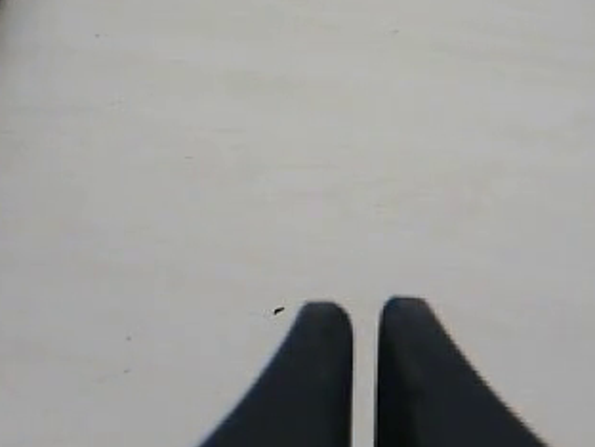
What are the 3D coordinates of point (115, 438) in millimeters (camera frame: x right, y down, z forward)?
(-60, 70, 322)

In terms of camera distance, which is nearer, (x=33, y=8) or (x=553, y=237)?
(x=553, y=237)

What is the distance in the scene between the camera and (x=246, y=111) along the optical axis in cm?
47.6

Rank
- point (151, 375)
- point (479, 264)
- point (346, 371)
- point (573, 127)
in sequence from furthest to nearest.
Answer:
point (573, 127)
point (479, 264)
point (151, 375)
point (346, 371)

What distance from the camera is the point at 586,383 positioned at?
0.37m

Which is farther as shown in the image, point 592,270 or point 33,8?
point 33,8

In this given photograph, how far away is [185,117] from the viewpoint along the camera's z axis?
1.529ft

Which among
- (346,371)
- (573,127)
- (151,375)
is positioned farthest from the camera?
(573,127)

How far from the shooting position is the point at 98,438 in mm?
321

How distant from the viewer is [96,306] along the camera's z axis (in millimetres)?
365

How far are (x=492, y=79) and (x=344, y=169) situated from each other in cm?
13.5

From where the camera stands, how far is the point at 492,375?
36.2 centimetres

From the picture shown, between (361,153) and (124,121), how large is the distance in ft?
0.38

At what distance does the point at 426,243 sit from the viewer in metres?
0.41

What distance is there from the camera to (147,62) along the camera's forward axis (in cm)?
49.9

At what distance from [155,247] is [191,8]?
208 mm

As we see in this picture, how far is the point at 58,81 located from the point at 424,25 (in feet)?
0.74

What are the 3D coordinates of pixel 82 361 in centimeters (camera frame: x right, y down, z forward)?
(-7.6, 4.9, 34.4)

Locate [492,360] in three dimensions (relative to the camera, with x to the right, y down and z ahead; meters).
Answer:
(0.076, 0.053, 0.368)

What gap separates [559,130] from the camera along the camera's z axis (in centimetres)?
50.1

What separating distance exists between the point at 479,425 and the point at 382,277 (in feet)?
1.02

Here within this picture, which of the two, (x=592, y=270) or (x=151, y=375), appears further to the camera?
(x=592, y=270)

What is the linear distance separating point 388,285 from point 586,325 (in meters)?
0.08
